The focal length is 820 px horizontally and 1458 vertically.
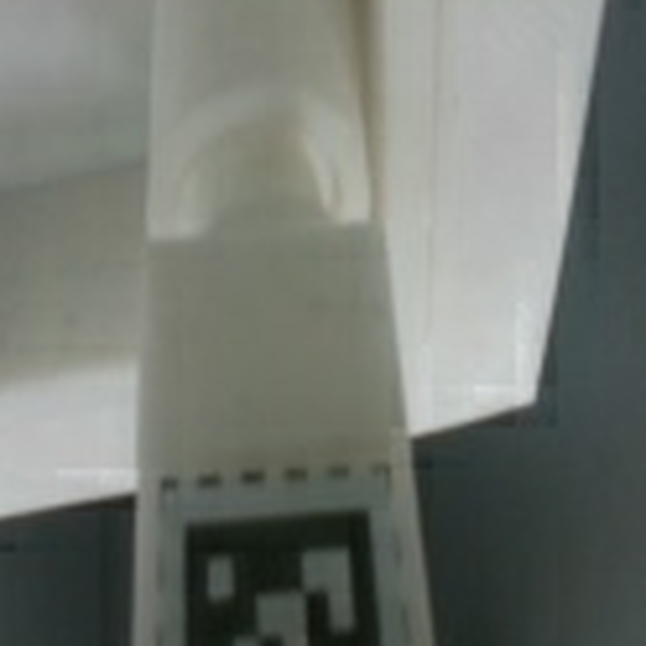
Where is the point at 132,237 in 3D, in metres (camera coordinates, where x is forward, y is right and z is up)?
(0.146, -0.034, 0.009)

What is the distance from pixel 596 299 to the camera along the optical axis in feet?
0.637

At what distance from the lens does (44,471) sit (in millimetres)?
152

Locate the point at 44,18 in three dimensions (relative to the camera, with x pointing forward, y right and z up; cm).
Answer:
(13.1, -4.6, 2.8)

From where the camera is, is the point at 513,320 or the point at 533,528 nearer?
the point at 513,320

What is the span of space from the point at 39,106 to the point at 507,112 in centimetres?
7.9

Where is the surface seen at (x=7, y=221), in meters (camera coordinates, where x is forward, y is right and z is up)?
(0.148, -0.059, 0.011)

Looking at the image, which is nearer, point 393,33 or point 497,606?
point 393,33

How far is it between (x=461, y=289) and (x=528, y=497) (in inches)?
4.47

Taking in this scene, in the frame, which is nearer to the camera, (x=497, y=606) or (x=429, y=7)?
(x=429, y=7)

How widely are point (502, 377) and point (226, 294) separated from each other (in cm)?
8.1

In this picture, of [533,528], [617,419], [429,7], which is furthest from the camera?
[533,528]

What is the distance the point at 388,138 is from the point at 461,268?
23 mm

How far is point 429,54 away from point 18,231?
3.15 inches

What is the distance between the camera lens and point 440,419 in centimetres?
15.8

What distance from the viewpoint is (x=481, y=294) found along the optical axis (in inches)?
5.48

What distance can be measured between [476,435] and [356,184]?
111mm

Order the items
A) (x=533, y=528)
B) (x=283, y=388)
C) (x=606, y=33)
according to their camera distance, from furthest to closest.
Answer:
(x=533, y=528), (x=606, y=33), (x=283, y=388)

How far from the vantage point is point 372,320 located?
8.5 cm

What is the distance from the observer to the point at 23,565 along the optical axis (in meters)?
0.234

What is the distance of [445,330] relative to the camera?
144mm

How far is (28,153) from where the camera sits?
14.5 cm

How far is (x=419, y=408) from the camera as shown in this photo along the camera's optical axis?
0.510 feet
